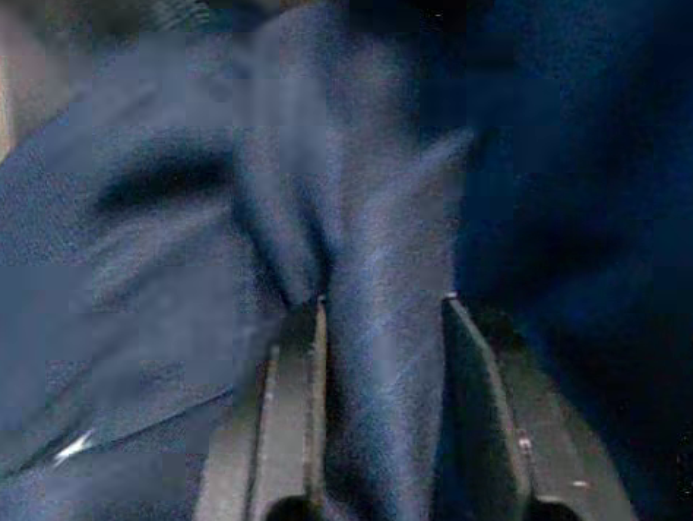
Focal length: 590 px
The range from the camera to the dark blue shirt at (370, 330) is 9 cm.
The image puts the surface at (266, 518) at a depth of 6 cm.
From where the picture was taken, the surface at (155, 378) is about 10 cm away.
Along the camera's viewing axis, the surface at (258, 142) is 11 cm out.
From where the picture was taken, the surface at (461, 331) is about 9 cm away.
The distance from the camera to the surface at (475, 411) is 8 cm.
